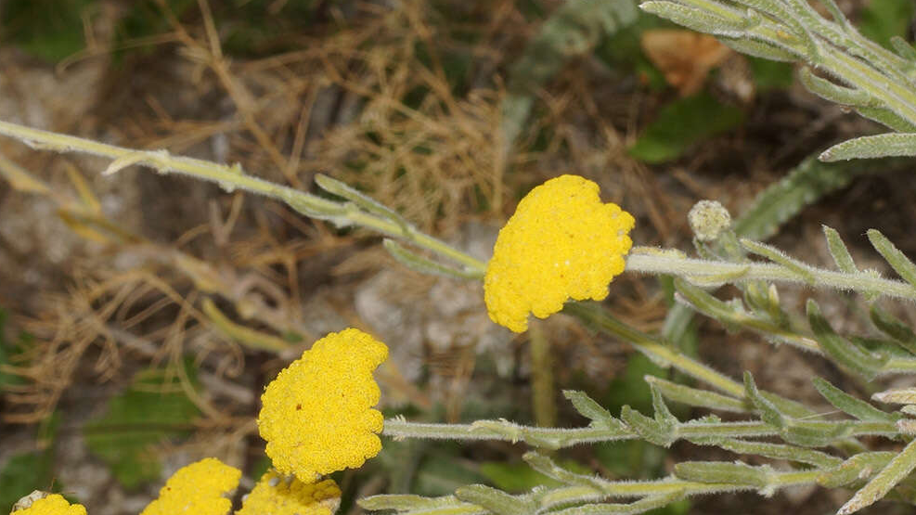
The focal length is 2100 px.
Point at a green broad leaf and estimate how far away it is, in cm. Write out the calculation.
Pixel: (143, 425)
Opposite edges: (108, 469), (191, 365)
Apparent size = √((191 - 108)² + (469 - 365)²) = 133 px
Real size ≈ 2.3 cm
Depth = focal length · real size / apparent size = 2100 · 2.3 / 133 = 36.3 cm
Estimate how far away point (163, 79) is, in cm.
41.1
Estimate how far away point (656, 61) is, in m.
0.358
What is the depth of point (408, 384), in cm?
33.9
